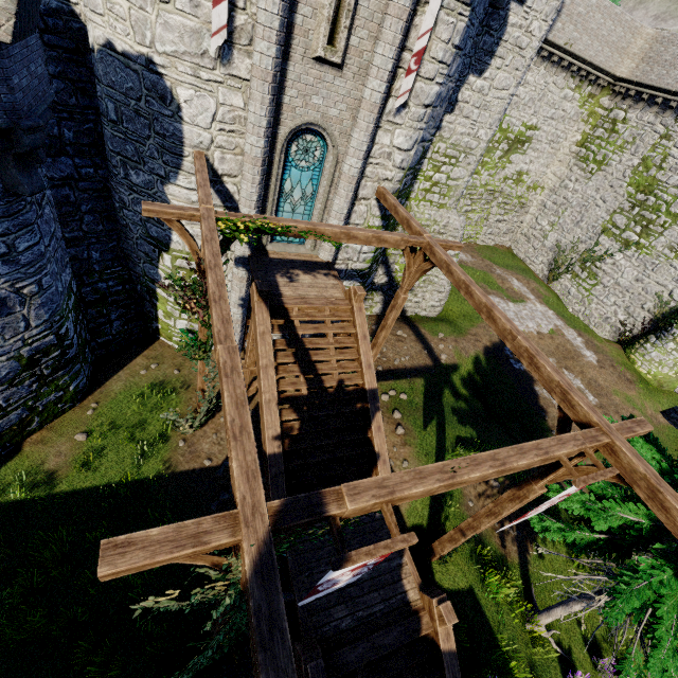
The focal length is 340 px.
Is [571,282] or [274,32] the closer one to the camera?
[274,32]

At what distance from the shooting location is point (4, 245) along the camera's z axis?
283 inches

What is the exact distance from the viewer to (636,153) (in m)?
23.2

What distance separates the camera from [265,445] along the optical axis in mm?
8461

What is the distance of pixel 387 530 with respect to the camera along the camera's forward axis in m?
8.74

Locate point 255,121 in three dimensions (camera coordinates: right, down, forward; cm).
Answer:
(-212, -555, 864)

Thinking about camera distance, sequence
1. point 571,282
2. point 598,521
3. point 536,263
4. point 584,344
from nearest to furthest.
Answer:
point 598,521 → point 584,344 → point 571,282 → point 536,263

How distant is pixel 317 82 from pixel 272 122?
1565 mm

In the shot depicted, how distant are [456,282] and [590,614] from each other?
436 inches

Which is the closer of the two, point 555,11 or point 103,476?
point 103,476

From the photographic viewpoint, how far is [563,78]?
23.0 metres

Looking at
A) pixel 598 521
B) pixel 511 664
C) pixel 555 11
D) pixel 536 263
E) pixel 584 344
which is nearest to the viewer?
pixel 598 521

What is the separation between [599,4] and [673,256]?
1576 cm

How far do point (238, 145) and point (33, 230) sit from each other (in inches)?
211

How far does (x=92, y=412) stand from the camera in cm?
1120

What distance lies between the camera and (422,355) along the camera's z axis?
664 inches

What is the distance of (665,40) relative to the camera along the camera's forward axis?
2131 centimetres

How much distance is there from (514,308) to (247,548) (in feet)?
80.4

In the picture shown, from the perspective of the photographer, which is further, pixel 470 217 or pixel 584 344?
pixel 470 217

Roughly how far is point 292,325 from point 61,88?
9.20 m

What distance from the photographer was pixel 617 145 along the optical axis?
79.5 feet

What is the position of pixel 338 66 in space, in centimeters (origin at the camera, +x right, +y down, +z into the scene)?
(-1, -703, 873)

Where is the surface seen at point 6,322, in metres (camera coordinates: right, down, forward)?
(-7.82, -0.39, 7.98)
